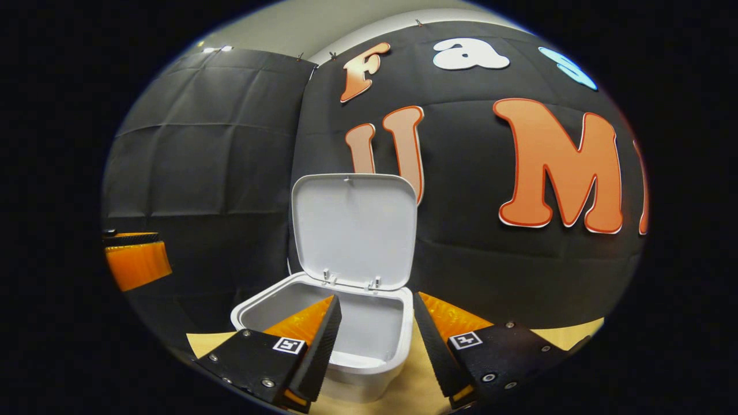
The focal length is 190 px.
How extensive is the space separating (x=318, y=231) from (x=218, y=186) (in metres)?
0.582

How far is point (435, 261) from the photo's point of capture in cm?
43.2

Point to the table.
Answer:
[571, 334]

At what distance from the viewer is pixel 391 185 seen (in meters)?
0.250

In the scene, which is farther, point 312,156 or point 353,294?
point 312,156

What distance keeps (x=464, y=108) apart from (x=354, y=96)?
1.306 ft

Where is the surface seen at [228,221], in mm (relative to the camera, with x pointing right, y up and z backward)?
(-578, -42, -589)

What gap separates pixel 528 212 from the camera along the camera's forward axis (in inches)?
10.40

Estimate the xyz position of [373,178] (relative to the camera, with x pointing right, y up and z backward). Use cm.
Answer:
(0.5, 5.4, -25.3)

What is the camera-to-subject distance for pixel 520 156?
25.2cm

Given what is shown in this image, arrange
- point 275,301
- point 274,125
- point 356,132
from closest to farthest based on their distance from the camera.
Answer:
point 275,301, point 356,132, point 274,125

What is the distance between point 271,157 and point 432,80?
70.2 centimetres

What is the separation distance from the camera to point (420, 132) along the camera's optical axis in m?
0.385

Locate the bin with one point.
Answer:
(369, 361)

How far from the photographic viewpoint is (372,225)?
0.880ft

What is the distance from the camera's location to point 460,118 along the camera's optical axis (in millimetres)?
316

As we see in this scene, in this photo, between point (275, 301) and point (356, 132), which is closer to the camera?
point (275, 301)

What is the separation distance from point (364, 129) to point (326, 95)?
13.67 inches

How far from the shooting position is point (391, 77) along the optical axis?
1.383ft
